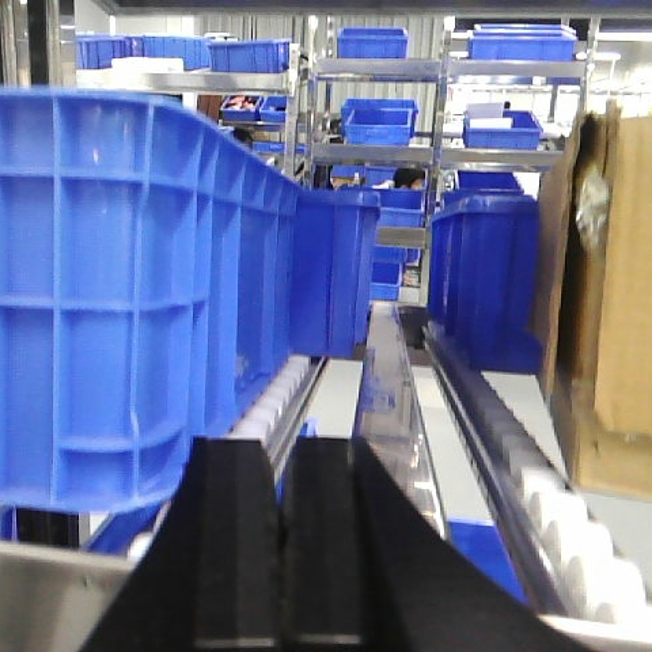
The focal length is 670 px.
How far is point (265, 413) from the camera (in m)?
0.495
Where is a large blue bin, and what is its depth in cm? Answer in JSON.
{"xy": [48, 243], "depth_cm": 27.0}
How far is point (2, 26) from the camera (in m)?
0.911
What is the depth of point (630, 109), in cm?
34.6
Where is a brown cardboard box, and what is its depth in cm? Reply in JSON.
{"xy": [624, 306], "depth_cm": 34.6}
